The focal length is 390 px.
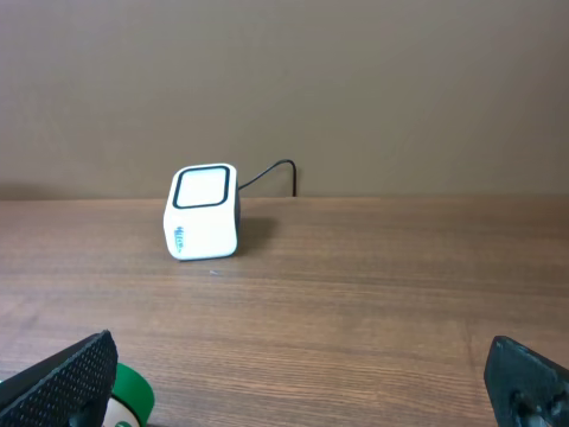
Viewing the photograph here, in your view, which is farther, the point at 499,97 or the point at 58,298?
the point at 499,97

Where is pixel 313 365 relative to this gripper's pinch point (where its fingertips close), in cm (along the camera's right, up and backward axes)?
(2.1, -9.4, -22.9)

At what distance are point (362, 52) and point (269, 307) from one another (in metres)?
0.365

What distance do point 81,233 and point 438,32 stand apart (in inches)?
23.35

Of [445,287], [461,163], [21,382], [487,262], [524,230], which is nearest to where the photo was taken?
[21,382]

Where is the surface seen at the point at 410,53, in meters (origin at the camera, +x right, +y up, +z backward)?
(0.172, 0.216, -0.512)

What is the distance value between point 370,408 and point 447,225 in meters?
0.307

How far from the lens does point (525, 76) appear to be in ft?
1.622

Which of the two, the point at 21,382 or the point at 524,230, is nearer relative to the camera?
the point at 21,382

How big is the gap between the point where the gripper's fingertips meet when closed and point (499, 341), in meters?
0.047

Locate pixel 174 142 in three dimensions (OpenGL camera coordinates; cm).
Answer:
(-18.3, 11.9, -65.4)

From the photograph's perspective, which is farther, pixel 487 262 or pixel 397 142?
pixel 397 142

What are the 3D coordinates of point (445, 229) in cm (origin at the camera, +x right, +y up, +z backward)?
(21.5, -2.1, -50.3)

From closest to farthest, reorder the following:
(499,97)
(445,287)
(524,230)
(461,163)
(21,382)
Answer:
(21,382)
(445,287)
(524,230)
(499,97)
(461,163)

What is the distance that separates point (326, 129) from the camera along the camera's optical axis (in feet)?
1.929

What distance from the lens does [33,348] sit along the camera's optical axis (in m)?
0.383

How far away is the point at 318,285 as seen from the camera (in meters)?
0.425

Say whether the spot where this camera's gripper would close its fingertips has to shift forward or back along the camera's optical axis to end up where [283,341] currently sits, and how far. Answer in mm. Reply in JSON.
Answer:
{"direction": "forward", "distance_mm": 259}

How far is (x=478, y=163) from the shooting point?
1.846ft

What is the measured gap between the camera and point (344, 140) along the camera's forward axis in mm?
590

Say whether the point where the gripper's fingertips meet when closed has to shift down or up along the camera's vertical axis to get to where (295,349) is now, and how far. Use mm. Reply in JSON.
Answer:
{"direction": "down", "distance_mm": 87}

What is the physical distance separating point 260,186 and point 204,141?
11.8cm

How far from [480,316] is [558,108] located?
340 millimetres

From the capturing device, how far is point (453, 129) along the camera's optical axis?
54.7 centimetres

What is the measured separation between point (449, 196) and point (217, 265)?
1.210ft

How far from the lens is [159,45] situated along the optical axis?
22.95 inches

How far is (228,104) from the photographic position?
0.603 m
